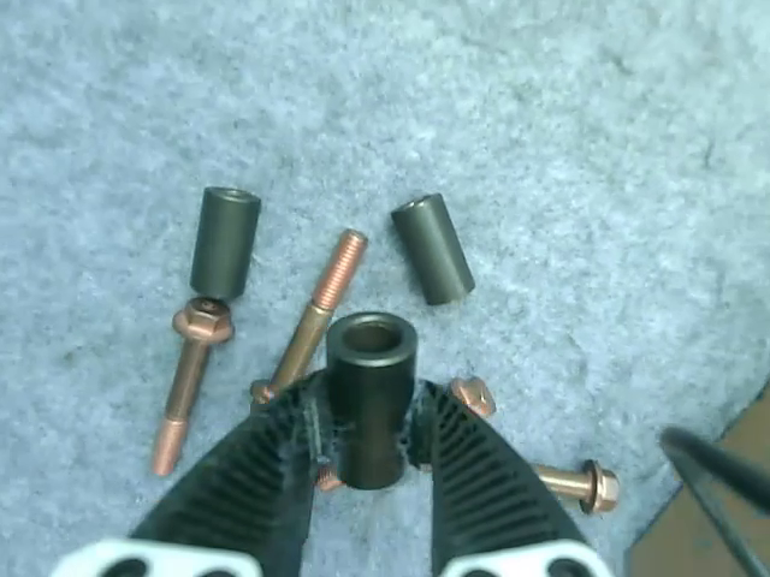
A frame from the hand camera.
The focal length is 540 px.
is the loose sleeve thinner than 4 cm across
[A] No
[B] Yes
[B] Yes
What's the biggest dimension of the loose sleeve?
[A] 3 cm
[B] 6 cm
[A] 3 cm
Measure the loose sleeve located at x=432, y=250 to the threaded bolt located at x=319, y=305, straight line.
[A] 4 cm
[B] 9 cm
[A] 4 cm
